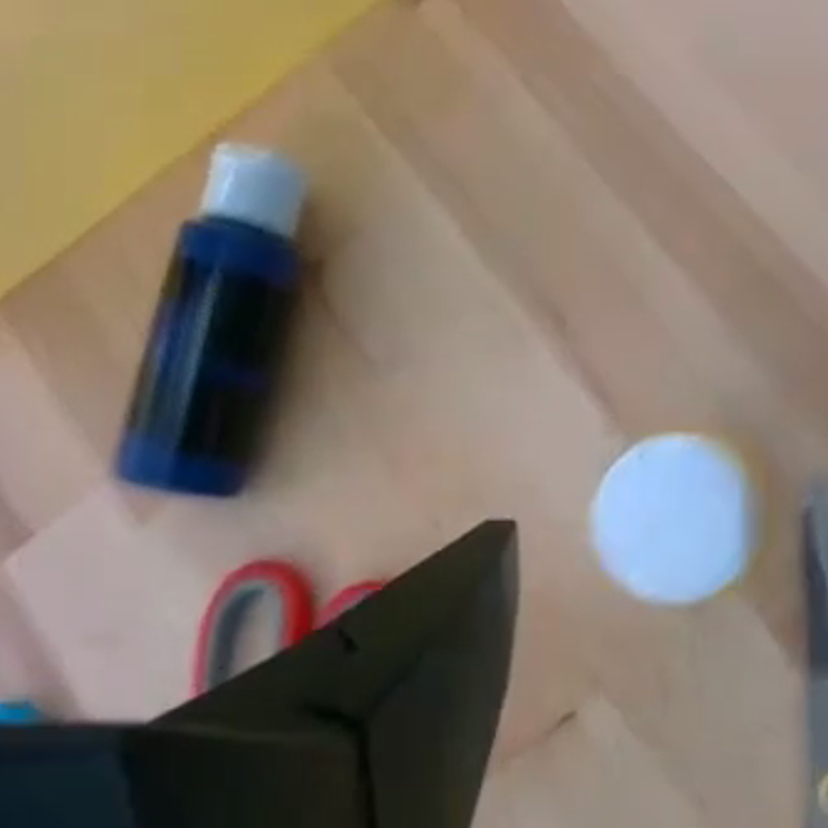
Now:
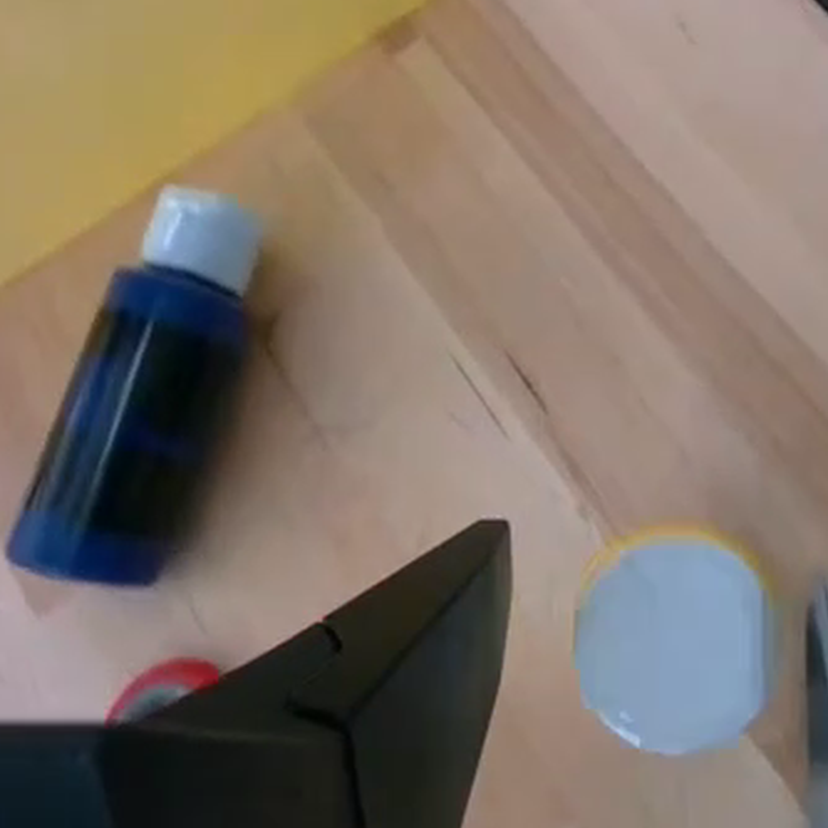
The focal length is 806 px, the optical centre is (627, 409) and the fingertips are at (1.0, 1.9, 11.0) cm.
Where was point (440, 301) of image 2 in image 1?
[471, 241]
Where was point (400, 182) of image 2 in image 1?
[428, 129]
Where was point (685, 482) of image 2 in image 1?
[695, 394]
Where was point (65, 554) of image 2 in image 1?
[160, 474]
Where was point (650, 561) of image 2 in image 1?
[654, 458]
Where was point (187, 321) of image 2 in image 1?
[247, 267]
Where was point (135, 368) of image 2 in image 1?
[206, 311]
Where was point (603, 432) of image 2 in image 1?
[623, 356]
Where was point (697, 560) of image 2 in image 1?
[697, 455]
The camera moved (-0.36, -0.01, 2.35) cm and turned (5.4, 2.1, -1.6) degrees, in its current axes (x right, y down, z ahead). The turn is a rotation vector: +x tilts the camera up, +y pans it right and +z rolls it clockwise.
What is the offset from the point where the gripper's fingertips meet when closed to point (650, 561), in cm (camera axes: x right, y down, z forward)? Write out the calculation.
Same point in image 1: (654, 458)
Lens distortion: small
Without the rotation = (654, 458) rotated by (-5.4, -2.1, 1.6) degrees = (622, 535)
Disparity in x = 622 - 650 = -28 px
Pixels from centre = 622 - 627 = -5 px
Depth = (focal length * move right - pixels from centre * move ahead) / disparity = (806 * (-0.36) - (-5) * 2.35) / (-28) = (-290.16 - (-11.75)) / (-28) = -278.41 / (-28) = 9.9 cm
Right of the camera = (x - centre x) * depth / focal length = (650 - 627) * 9.9 / 806 = 0.3 cm
Down from the camera = (y - centre y) * depth / focal length = (561 - 409) * 9.9 / 806 = 1.9 cm
Offset = (right, down, depth) - fingertips = (0.3, 1.9, 9.9) - (1.0, 1.9, 11.0) = (-0.7, 0.0, -1.1) cm
Would the fingertips close on that exact spot? yes
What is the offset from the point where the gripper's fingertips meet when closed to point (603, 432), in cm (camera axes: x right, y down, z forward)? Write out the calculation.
Same point in image 1: (623, 356)
Lens distortion: small
Without the rotation = (623, 356) rotated by (-5.4, -2.1, 1.6) degrees = (594, 432)
Disparity in x = 594 - 603 = -9 px, too small to triangulate
Estimated depth ≈ 20.9 cm
Right of the camera = (x - centre x) * depth / focal length = (603 - 627) * 20.9 / 806 = -0.6 cm
Down from the camera = (y - centre y) * depth / focal length = (432 - 409) * 20.9 / 806 = 0.6 cm
Offset = (right, down, depth) - fingertips = (-0.6, 0.6, 20.9) - (1.0, 1.9, 11.0) = (-1.6, -1.3, 9.9) cm
Would the fingertips close on that exact spot? no
